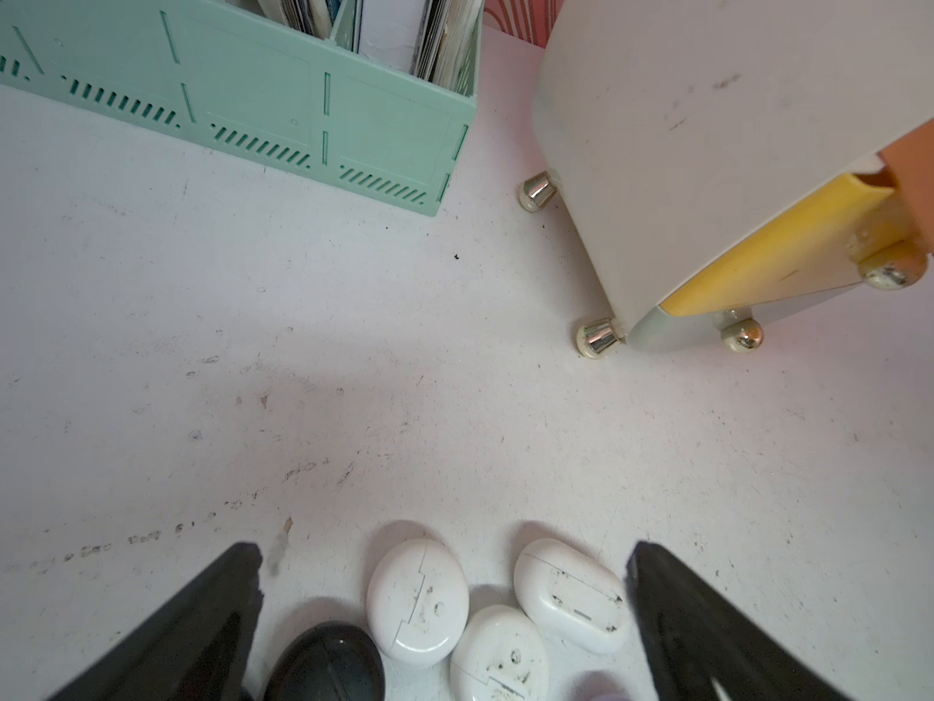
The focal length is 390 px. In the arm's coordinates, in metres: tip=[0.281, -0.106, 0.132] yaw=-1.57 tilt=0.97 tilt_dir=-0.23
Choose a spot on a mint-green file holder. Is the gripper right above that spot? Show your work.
Mint-green file holder: pixel (191, 69)
Spot straight below the gripper: (370, 561)
Gap right in the picture ≈ -0.123 m
Gap up in the picture ≈ 0.224 m
Picture right, in the arm's axes = (cos(yaw), sin(yaw)) = (cos(-1.57), sin(-1.57)) = (0.001, -1.000)
Picture up, in the arm's axes = (-sin(yaw), cos(yaw)) = (1.000, 0.001)
Move = gap right × picture right + gap up × picture up = -0.123 × (0.001, -1.000) + 0.224 × (1.000, 0.001) = (0.224, 0.123) m
Goal = tip + move = (0.281, -0.106) + (0.224, 0.123) = (0.505, 0.017) m
Distance to move = √(0.224² + 0.123²) = 0.256 m
Lined up (within 0.02 m)? 0.256 ≥ 0.02, so no
